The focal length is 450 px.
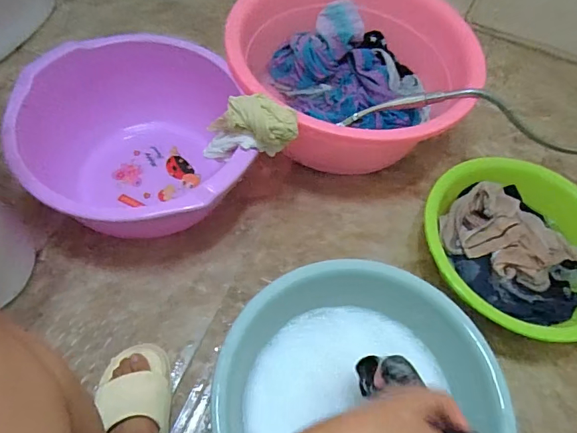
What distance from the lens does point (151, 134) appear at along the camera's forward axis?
0.855 meters

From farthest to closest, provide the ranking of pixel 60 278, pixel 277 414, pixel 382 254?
1. pixel 382 254
2. pixel 60 278
3. pixel 277 414

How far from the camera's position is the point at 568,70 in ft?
3.524

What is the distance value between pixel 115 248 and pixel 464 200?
612 millimetres

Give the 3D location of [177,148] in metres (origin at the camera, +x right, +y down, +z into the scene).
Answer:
(-0.221, -0.136, 0.891)

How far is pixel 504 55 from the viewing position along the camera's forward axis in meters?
1.136

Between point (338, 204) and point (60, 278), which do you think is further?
point (338, 204)

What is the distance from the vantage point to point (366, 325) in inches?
27.01

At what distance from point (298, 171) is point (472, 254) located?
0.350 m

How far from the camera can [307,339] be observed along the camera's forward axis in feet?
2.246

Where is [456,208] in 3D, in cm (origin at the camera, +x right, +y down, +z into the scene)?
(29.7, -1.3, 80.0)

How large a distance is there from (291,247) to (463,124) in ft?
1.602

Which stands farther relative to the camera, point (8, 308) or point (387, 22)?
point (387, 22)

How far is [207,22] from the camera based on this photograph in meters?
1.032

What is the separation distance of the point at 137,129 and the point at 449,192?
1.885 ft

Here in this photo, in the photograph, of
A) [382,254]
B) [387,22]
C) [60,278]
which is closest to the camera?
[60,278]

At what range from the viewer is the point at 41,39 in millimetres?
960

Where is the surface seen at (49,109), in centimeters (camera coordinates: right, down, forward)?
(-37.6, -16.7, 69.9)

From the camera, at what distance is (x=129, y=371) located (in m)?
0.649

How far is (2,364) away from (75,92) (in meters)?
0.571

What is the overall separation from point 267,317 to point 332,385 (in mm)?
152

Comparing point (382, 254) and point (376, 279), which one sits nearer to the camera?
point (376, 279)

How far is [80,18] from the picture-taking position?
1003 mm
